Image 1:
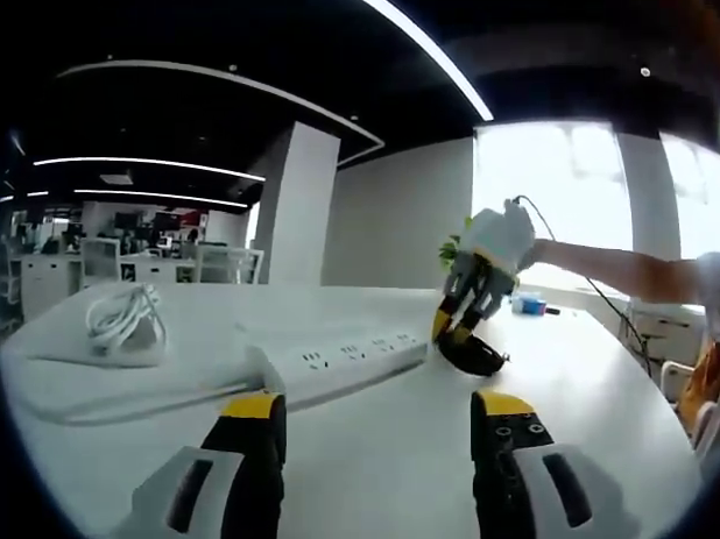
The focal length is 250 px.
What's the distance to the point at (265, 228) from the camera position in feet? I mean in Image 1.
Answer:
It's about 8.6 ft away.
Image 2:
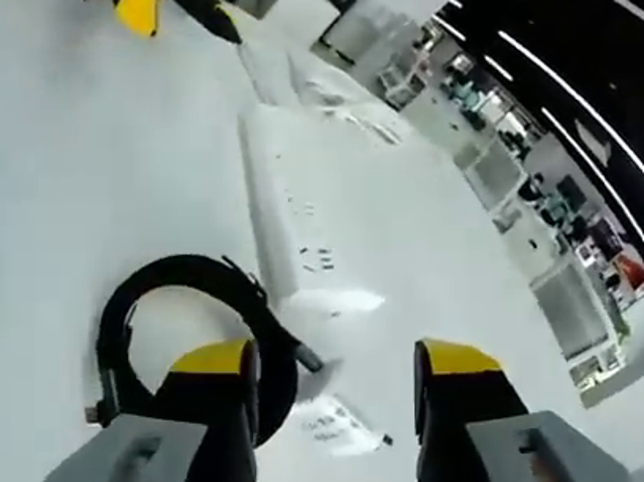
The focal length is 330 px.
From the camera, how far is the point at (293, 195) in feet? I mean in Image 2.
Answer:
Depth: 0.9 ft.
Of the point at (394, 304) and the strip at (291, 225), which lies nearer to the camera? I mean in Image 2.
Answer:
The strip at (291, 225) is closer to the camera.
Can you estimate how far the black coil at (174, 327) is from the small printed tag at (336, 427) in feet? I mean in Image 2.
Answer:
Somewhere around 0.3 ft.
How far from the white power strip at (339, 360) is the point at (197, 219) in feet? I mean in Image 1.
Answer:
Approximately 17.3 ft.
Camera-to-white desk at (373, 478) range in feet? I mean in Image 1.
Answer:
About 0.3 ft.
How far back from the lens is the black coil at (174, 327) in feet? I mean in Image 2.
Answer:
The depth is 0.5 ft.
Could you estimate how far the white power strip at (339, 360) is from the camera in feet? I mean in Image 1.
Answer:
Its depth is about 0.7 ft.
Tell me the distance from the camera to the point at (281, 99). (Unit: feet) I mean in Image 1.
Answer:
Depth: 7.4 ft.
